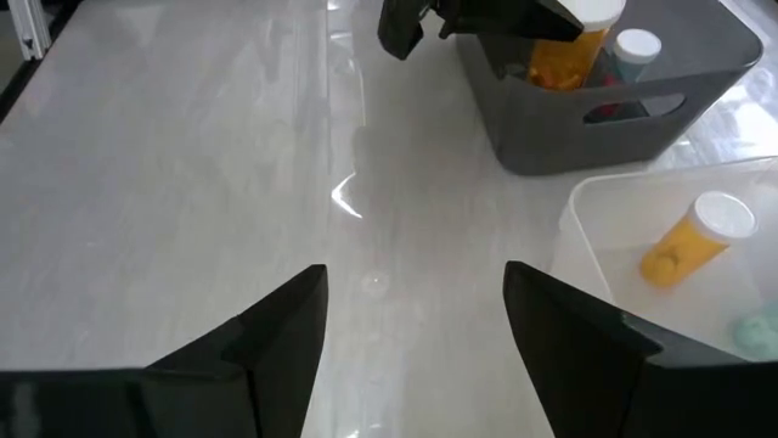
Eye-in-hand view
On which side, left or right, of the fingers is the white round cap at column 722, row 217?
right
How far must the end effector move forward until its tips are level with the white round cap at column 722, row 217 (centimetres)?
7
